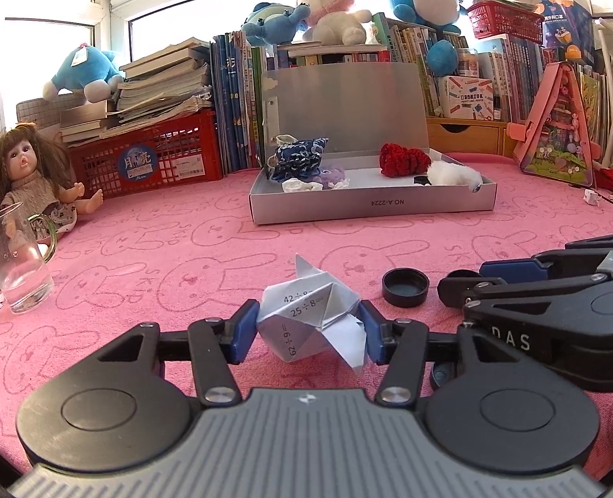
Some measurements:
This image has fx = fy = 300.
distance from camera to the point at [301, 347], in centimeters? ~13.8 centimeters
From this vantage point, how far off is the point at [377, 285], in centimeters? ~21.6 centimeters
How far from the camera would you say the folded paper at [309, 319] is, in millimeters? ~131 millimeters
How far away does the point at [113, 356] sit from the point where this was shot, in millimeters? ~73 millimeters
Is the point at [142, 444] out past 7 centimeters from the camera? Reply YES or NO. NO
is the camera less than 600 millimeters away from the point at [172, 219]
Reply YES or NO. YES
